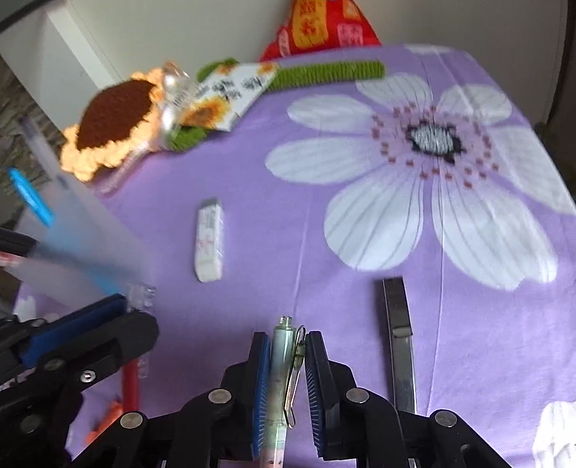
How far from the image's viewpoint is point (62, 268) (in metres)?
0.129

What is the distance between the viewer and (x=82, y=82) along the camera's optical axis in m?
0.502

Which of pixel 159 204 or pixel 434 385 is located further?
pixel 159 204

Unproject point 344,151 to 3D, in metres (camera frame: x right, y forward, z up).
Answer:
(0.044, 0.218, 0.065)

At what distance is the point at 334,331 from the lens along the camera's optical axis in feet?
0.471

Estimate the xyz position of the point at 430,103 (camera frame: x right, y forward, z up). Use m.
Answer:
(0.132, 0.230, 0.126)

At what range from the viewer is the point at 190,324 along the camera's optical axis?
168 millimetres

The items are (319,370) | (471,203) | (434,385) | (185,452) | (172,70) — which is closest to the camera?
(185,452)

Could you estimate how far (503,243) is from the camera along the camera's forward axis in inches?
5.59

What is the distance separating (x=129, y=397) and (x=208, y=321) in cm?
6.9

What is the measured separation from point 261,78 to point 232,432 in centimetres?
30.3

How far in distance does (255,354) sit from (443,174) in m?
0.172

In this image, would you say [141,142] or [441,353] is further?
[141,142]

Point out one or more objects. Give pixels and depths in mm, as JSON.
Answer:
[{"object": "pale green clip pen", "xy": [277, 420], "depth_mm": 103}]

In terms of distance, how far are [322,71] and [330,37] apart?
14.8cm

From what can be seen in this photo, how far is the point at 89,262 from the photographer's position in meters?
0.142

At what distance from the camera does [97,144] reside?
0.279 meters

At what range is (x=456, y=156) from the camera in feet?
0.617
